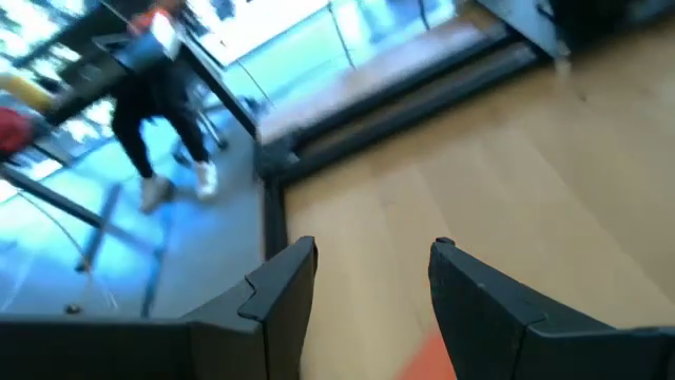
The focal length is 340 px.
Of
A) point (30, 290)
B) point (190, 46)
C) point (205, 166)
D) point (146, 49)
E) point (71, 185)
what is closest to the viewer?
point (146, 49)

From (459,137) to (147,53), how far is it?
1.412 meters

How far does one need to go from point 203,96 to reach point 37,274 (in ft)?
5.222

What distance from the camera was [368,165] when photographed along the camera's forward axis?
0.368 m

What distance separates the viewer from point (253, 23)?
2699 mm

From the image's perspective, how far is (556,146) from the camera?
11.22 inches

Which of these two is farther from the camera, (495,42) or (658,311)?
(495,42)

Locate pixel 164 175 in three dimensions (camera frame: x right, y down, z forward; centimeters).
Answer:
(-118.9, -12.0, 228.8)

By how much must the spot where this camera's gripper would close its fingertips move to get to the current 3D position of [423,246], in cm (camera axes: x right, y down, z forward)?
(5.8, 2.5, 17.4)

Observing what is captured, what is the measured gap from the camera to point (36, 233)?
2.585m

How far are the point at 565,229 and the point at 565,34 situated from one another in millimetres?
205

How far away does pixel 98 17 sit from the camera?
1465 millimetres

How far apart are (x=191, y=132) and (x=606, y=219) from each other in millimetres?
1999

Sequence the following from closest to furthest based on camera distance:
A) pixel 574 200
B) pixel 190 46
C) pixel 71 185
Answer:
pixel 574 200 → pixel 190 46 → pixel 71 185

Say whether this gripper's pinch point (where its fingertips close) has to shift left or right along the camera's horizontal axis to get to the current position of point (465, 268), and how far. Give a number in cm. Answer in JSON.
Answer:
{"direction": "right", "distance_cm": 1.9}

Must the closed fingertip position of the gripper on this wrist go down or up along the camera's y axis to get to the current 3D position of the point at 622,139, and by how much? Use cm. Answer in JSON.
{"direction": "up", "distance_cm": 6.1}

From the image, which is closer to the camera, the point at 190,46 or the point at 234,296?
the point at 234,296

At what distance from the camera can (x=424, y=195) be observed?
0.313 metres

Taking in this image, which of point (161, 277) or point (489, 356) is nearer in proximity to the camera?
point (489, 356)

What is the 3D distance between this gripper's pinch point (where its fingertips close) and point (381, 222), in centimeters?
20.8

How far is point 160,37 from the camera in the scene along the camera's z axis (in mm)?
1355

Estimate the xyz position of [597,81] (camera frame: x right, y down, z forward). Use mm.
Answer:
(232, -101, 305)

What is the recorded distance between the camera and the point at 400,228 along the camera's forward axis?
303 mm

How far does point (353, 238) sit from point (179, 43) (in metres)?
1.556

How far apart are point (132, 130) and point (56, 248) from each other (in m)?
1.080

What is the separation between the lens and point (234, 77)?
8.162 feet

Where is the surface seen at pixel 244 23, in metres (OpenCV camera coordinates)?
(-0.761, -1.338, 2.676)
